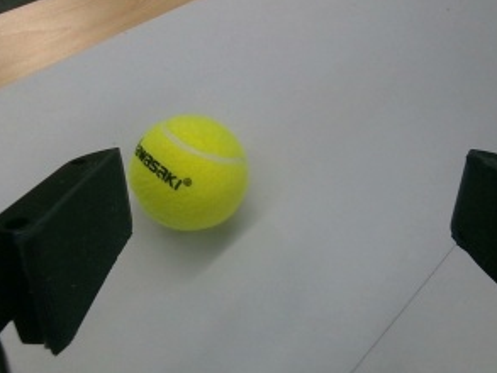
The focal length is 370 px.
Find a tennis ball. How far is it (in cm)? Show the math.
Location: (189, 165)
Opposite edges: (188, 116), (188, 229)
Size in pixels = 229 - 116 = 113 px
True size ≈ 6.1 cm
Depth = focal length × true size / size in pixels = 370 × 6.1 / 113 = 20.0 cm
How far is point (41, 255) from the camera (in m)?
0.063
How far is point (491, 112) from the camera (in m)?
0.320
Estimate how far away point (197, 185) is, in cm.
18.4
